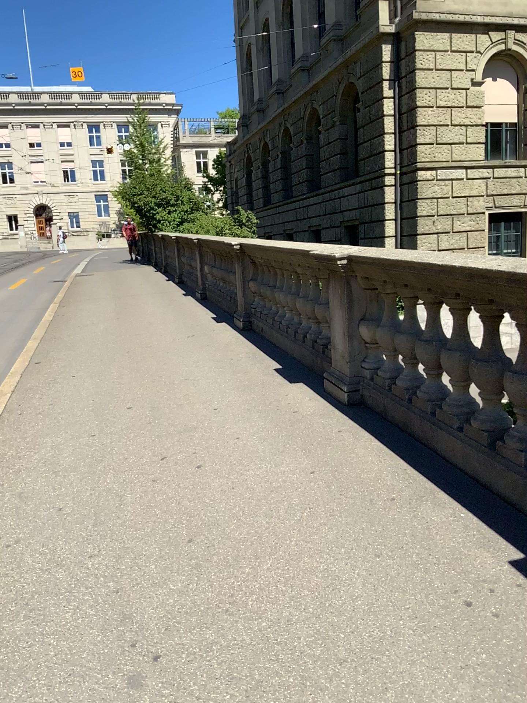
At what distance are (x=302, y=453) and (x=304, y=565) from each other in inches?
43.7

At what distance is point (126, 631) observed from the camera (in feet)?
6.63

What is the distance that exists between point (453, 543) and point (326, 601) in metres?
0.61

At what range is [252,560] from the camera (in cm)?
238

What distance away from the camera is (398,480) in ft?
9.59

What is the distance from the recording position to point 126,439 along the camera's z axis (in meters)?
3.83

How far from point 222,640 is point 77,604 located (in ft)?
2.02

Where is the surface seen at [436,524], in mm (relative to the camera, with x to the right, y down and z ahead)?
(736, 750, 2508)

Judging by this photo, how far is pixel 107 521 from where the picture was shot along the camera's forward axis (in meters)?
2.78

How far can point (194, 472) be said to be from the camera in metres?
3.25

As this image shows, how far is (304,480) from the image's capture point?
120 inches

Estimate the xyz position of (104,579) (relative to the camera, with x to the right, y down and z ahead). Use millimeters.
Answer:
(-637, 914, 2328)

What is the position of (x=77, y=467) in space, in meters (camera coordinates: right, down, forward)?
(-1.11, 0.70, 3.47)

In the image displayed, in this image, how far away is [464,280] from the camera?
2645 millimetres

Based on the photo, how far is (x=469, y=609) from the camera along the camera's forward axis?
6.49 ft

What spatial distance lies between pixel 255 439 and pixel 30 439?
158 centimetres

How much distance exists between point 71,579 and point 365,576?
45.9 inches
